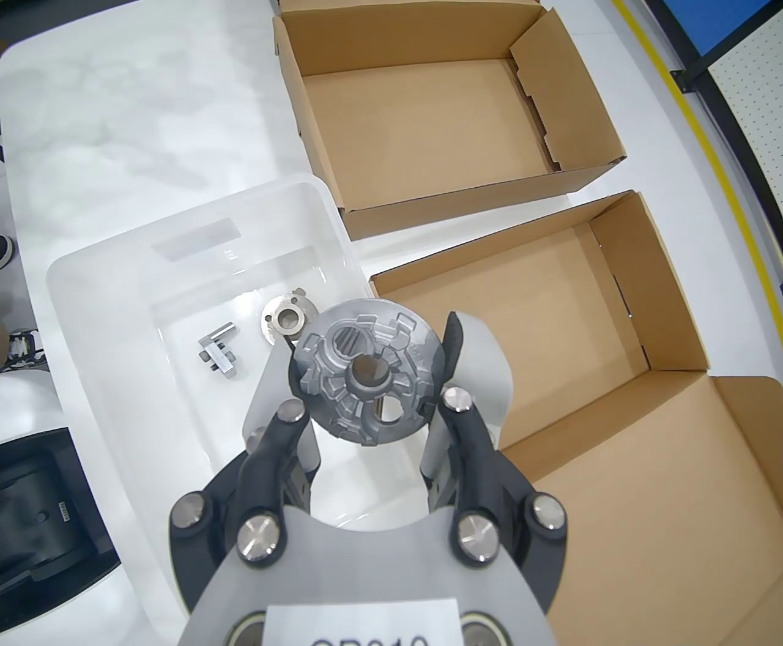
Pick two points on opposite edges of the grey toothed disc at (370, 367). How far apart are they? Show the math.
Physical size ≈ 5.3 cm
Edge pixels: (356, 300), (387, 442)
Apparent size = √((387 − 356)² + (442 − 300)²) = 145 px
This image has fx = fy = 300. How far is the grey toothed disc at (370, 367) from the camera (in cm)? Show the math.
Depth = focal length × physical size ÷ apparent size = 300 × 5.3 ÷ 145 = 11.0 cm
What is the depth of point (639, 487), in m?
0.237
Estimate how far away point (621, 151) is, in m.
0.289
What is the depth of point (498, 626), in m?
0.047
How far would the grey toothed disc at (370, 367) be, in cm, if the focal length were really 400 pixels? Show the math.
Depth = focal length × physical size ÷ apparent size = 400 × 5.3 ÷ 145 = 14.6 cm
